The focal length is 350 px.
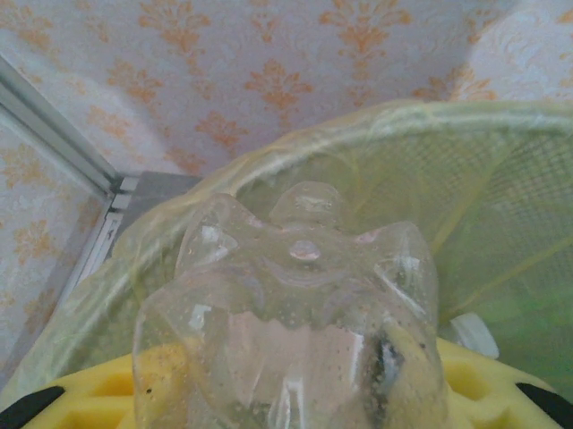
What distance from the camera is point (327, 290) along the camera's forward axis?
0.208ft

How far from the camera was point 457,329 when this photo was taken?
0.781 ft

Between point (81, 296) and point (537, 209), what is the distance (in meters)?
0.164

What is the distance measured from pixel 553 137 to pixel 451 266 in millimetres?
99

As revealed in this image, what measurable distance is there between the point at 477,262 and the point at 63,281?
50.2 centimetres

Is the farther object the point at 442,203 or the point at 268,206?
the point at 442,203

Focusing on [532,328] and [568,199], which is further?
[532,328]

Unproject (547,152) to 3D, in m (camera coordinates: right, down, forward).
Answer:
(0.088, -0.021, 0.116)

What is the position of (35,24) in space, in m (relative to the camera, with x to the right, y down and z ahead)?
(-0.209, -0.162, 0.296)

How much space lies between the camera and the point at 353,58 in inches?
10.24

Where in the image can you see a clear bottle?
[295,295]

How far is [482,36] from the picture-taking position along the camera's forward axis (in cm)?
22.4

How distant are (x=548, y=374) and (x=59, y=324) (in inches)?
10.54

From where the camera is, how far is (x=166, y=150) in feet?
1.417

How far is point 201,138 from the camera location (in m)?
0.394

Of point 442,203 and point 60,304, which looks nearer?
point 442,203

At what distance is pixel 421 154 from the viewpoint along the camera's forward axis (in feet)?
0.406

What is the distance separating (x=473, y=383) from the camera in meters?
0.062
